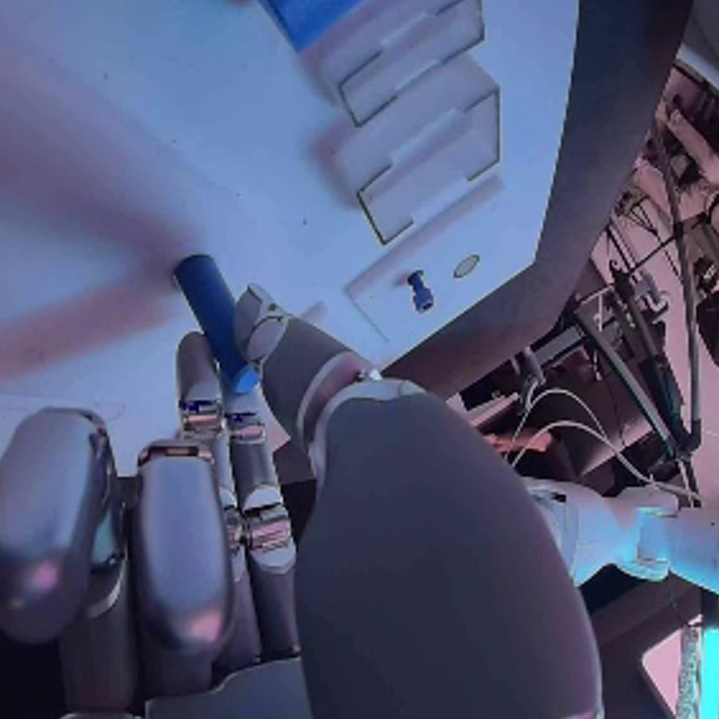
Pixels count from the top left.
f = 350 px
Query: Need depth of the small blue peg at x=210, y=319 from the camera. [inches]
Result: about 5.0 in
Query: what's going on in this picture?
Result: a grey robotic hand is pinching a blue cylinder over a pale tabletop with some clear bracket-like pieces on it, and there's a cluttered area with cables and equipment off to the right.
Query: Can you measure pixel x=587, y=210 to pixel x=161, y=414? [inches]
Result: about 16.2 in
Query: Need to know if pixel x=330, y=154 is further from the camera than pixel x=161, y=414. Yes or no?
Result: no
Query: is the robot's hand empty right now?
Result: no, it's got a blue cylinder between its fingers.
